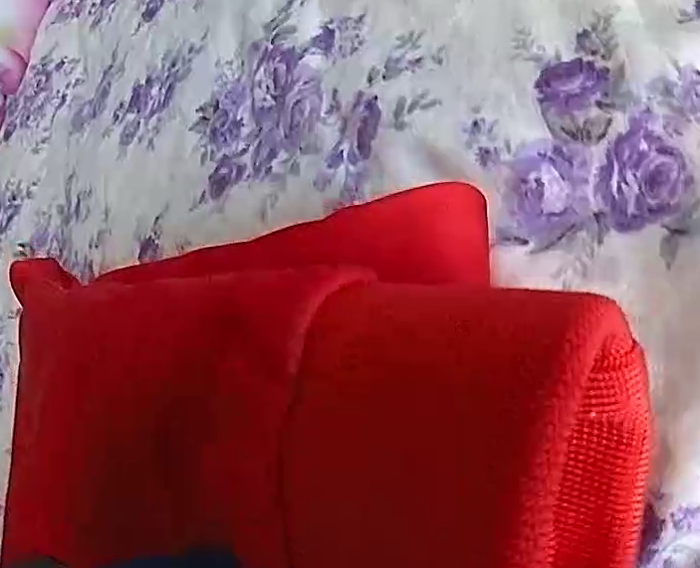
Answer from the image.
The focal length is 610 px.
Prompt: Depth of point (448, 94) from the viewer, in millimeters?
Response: 140 mm.

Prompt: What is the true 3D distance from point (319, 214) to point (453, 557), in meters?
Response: 0.107 m.

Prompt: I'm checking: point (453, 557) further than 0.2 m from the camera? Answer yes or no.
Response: No.

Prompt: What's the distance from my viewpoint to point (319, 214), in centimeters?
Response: 15.9 cm.

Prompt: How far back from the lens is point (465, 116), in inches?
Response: 5.3 in.

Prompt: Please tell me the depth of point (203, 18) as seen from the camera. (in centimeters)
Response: 24.7 cm.

